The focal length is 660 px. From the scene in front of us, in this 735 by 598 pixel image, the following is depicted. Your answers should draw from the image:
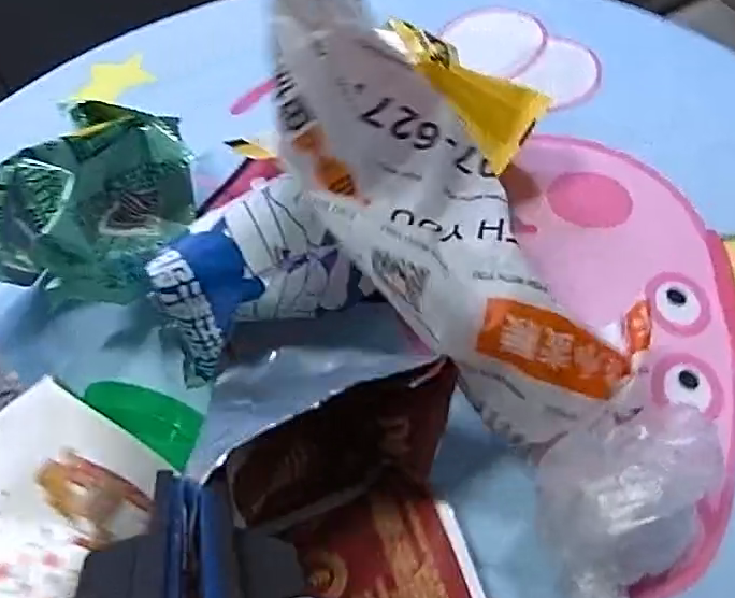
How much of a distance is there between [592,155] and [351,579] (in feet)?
0.54

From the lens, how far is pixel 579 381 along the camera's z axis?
0.14 meters

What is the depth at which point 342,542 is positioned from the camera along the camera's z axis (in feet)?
0.50

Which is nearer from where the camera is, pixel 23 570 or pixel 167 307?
pixel 23 570

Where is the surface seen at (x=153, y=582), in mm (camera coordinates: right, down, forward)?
(-28, 40, 83)

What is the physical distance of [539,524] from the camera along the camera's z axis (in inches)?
6.14

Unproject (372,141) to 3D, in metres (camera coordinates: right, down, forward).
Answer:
(0.002, -0.036, 0.151)

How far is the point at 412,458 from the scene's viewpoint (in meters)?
0.15

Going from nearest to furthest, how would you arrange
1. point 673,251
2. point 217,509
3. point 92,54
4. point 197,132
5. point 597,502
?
point 217,509
point 597,502
point 673,251
point 197,132
point 92,54

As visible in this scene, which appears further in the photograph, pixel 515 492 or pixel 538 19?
pixel 538 19

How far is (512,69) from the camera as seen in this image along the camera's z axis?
0.855 feet

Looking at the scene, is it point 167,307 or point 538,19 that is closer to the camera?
point 167,307

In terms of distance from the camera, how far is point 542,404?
14.1 centimetres

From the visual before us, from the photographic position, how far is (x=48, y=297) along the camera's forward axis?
227 millimetres

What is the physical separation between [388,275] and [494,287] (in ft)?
0.08

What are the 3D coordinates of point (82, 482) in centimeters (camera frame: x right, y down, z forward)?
(-5.9, 3.9, 12.7)

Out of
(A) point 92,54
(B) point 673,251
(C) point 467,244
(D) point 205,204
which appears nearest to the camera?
(C) point 467,244

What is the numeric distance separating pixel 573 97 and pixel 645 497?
17.0cm

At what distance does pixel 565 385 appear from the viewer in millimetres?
139

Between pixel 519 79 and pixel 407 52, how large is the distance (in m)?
0.06

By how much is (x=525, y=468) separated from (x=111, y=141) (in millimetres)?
167

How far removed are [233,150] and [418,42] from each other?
88 millimetres

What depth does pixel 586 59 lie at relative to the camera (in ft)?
0.84
